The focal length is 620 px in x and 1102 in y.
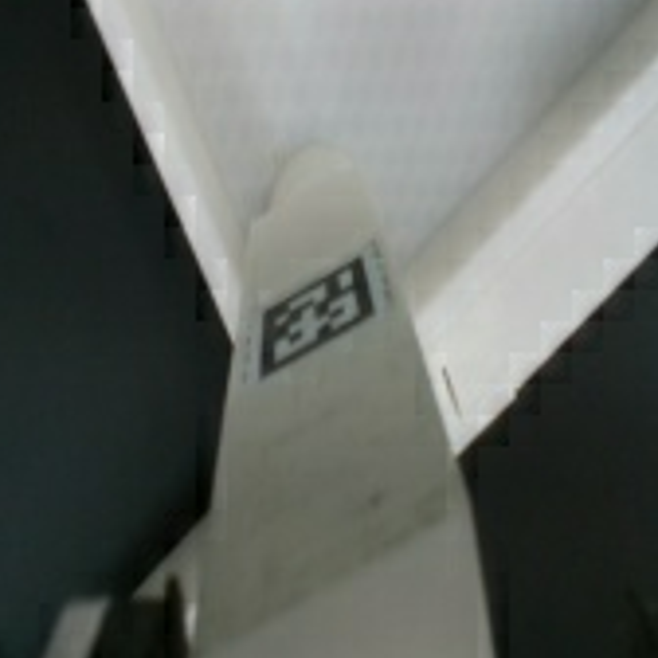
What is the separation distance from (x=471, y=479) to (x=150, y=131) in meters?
0.123

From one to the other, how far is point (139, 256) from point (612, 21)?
149 millimetres

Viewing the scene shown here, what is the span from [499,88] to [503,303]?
0.130ft

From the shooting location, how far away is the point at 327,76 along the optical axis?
7.12 inches

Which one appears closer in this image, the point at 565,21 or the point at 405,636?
the point at 405,636

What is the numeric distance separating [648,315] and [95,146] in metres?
0.179

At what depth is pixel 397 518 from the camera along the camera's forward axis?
69 millimetres

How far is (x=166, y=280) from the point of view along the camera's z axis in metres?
0.192

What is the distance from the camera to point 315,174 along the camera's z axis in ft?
0.584

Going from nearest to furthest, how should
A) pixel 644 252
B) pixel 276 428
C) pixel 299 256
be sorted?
pixel 276 428 < pixel 299 256 < pixel 644 252

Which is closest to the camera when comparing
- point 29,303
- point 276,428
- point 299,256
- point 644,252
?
point 276,428

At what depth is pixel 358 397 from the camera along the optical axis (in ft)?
0.293

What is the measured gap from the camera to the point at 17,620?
212 millimetres

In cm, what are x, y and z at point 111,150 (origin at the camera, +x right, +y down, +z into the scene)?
(-6.3, -2.9, 18.4)

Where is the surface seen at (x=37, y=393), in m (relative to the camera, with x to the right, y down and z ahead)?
(-0.090, 0.011, 0.197)

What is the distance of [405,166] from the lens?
18.7 centimetres

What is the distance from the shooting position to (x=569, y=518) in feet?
0.717

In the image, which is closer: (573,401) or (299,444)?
(299,444)

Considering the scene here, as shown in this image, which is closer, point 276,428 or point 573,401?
point 276,428

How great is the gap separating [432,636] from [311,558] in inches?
0.57

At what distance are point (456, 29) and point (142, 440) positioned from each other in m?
0.122

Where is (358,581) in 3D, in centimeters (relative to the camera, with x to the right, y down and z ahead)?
(0.3, 1.5, 6.6)

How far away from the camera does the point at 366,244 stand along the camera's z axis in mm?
128
